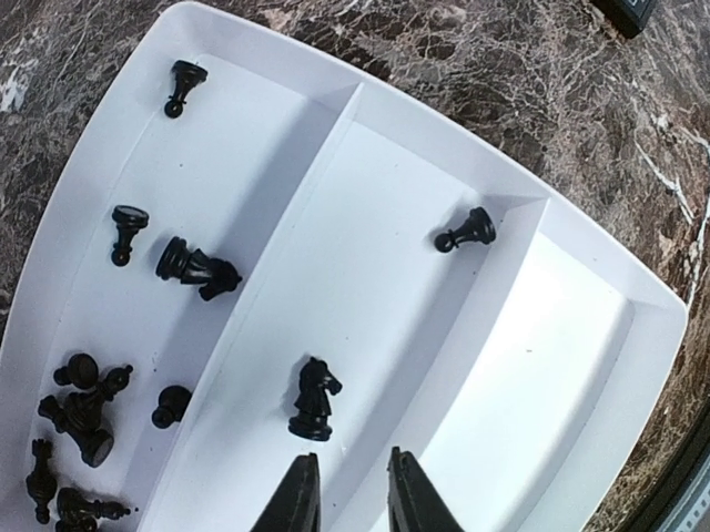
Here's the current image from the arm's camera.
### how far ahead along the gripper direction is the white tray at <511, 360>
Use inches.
2.5 inches.

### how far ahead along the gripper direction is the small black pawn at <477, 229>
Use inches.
3.1 inches.

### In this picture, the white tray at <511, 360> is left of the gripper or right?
Right.

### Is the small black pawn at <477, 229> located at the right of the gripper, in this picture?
Yep.

